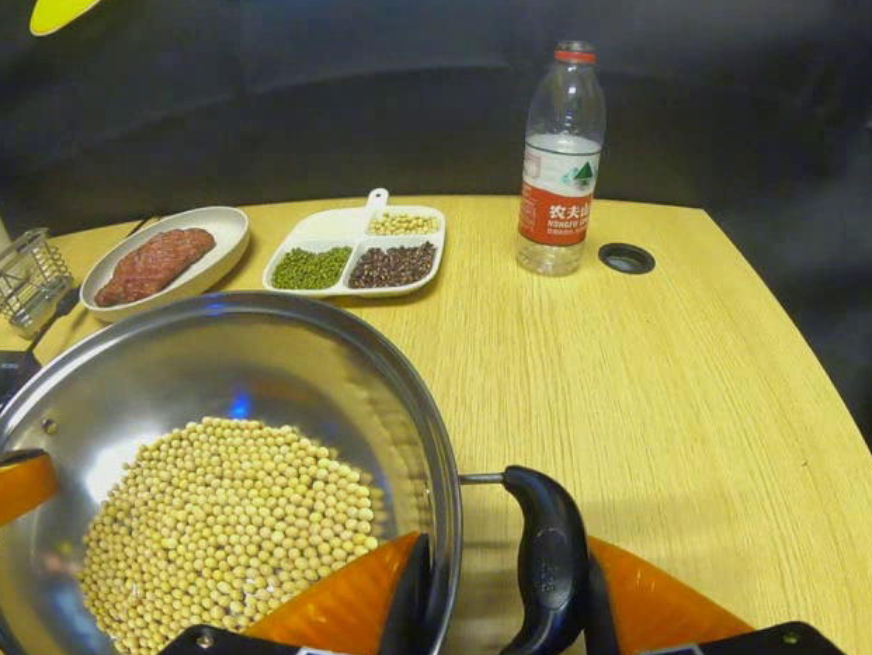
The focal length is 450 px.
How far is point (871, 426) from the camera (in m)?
0.512
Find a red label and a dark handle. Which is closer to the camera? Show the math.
Red label: pixel (552, 215), depth ≈ 34.1 cm
Dark handle: pixel (552, 546), depth ≈ 11.1 cm
Comparison: 11.1 < 34.1
Closer to the camera: dark handle
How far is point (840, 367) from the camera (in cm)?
52.4
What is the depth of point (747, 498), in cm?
21.6
